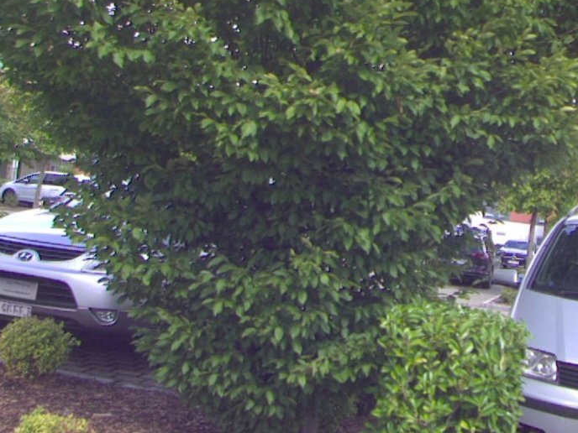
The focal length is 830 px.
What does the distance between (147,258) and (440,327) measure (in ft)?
4.47

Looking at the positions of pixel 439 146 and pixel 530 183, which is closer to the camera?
pixel 439 146

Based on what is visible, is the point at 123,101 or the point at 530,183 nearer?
the point at 123,101

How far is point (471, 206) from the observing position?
12.9ft

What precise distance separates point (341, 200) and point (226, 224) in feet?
2.22

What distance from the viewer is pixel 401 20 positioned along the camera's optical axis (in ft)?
9.63

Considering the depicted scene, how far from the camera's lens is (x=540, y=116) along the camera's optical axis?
3.45 metres

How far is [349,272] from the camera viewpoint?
365 centimetres

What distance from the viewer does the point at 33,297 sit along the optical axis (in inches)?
258

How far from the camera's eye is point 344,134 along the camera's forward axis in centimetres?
312

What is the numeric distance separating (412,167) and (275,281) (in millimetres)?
750

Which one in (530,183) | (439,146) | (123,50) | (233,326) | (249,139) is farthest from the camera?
(530,183)

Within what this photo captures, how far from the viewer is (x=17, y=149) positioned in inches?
1313

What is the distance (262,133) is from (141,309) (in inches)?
56.4

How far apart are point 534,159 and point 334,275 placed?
4.01 feet

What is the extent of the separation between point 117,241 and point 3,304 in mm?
3286

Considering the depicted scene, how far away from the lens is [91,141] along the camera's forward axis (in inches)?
153

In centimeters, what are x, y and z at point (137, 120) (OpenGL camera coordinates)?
(-62, 38, -352)

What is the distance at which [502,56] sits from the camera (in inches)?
134

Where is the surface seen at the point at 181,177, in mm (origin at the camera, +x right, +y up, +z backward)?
(-459, 162, -3645)

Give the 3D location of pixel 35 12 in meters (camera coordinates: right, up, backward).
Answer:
(-0.97, 0.76, -3.34)

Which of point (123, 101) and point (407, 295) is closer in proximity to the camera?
point (123, 101)

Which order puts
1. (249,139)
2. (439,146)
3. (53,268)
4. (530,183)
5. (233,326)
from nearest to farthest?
(249,139), (439,146), (233,326), (530,183), (53,268)
